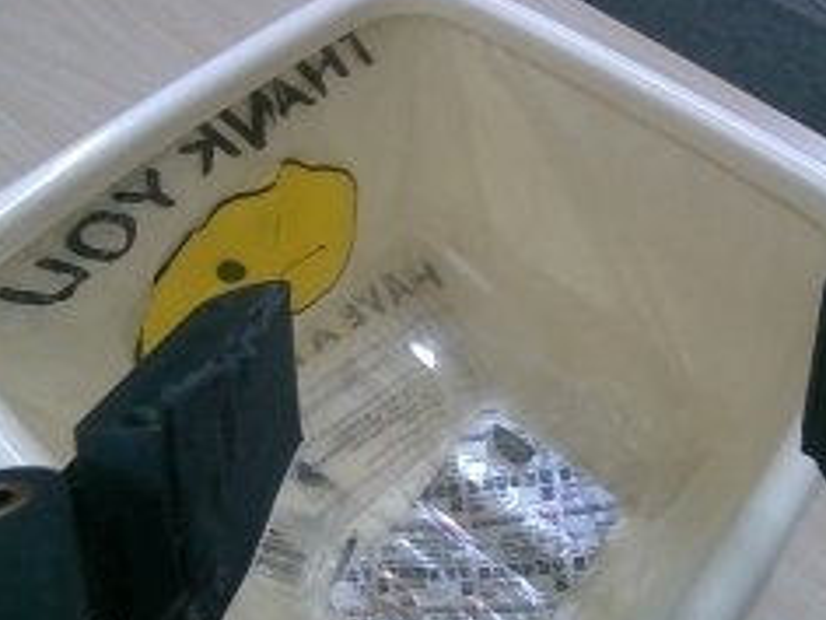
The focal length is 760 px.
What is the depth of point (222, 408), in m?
0.075
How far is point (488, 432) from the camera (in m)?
0.279
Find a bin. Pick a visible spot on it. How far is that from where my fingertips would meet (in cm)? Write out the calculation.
Where the fingertips would meet: pixel (541, 313), depth ~ 11.2 cm
Bin: pixel (418, 152), depth ~ 25.1 cm
Ahead = object depth - fingertip depth = 25.1 - 11.2 = 13.9 cm
Right of the fingertips ~ -3.0 cm
Down from the fingertips ~ -4.5 cm
Total distance = sqrt(ahead**2 + right**2 + down**2) = sqrt(13.9**2 + (-3.0)**2 + (-4.5)**2) = 14.9 cm
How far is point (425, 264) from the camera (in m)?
0.291
